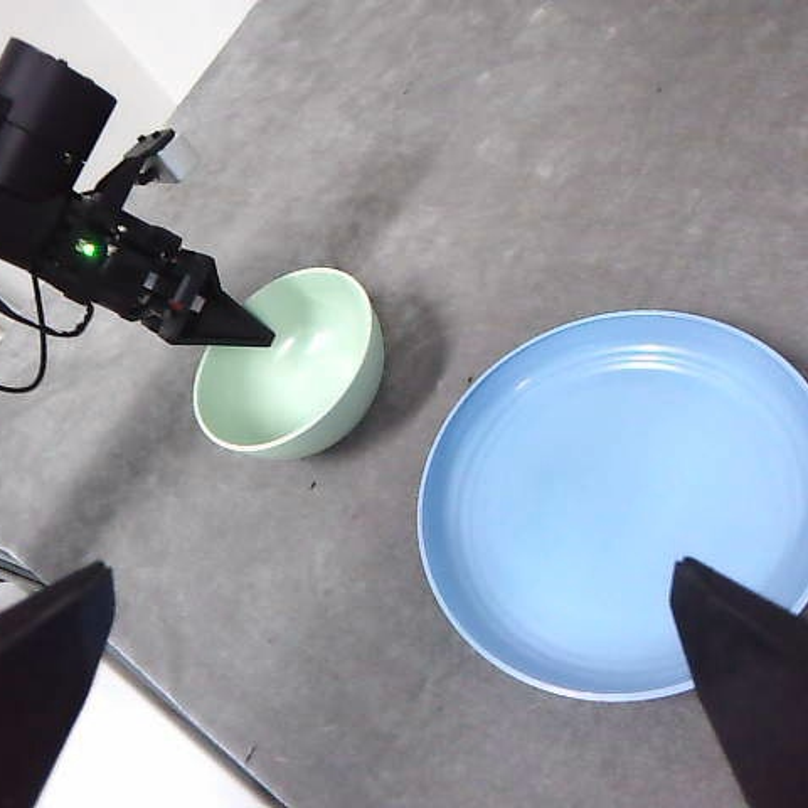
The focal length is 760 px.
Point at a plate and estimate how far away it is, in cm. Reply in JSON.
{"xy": [632, 499], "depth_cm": 37.4}
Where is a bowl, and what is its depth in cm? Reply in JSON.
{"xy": [293, 369], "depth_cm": 53.4}
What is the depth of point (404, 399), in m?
0.48
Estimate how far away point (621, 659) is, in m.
0.34
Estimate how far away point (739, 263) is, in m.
0.41
